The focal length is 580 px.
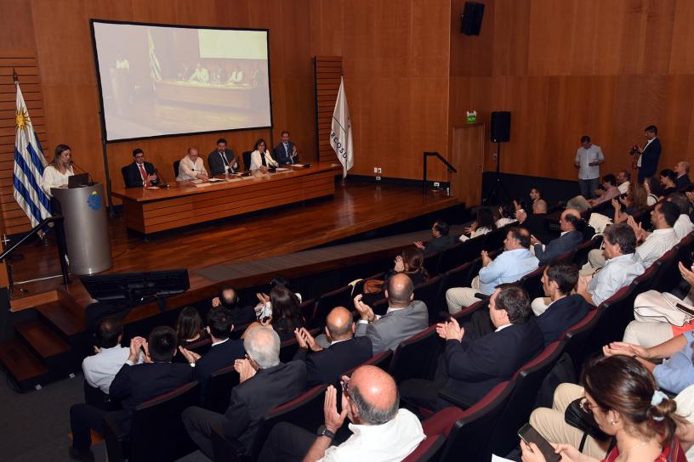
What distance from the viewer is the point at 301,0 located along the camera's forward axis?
37.9 ft

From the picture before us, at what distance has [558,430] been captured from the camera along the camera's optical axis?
2.68 meters

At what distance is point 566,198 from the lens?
432 inches

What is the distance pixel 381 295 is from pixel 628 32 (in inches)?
295

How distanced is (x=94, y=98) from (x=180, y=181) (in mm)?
1888

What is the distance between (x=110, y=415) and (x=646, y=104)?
952 cm

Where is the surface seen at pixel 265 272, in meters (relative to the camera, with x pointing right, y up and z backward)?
(-0.88, -0.44, -6.33)

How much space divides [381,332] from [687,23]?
8457mm

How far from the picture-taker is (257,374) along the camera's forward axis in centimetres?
309

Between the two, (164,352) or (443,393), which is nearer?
(443,393)

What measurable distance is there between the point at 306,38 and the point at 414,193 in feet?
12.9

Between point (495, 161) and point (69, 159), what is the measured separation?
25.7 ft

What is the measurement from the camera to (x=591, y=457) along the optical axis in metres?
2.35

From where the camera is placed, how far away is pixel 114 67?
29.2 ft

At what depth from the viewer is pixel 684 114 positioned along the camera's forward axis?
941cm

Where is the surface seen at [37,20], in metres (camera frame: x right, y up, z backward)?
(-4.28, 2.91, -8.09)

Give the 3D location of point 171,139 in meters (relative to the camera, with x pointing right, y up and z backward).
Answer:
(-2.95, 1.54, -9.83)

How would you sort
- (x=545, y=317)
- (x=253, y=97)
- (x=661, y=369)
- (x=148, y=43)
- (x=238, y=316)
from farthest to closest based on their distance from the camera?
(x=253, y=97) → (x=148, y=43) → (x=238, y=316) → (x=545, y=317) → (x=661, y=369)

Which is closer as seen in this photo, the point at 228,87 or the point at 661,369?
the point at 661,369

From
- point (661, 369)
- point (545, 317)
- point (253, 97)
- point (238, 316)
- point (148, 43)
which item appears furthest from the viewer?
point (253, 97)

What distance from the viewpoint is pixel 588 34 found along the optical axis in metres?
10.1

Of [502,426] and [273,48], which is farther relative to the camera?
[273,48]

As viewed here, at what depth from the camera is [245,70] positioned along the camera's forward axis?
1064 cm
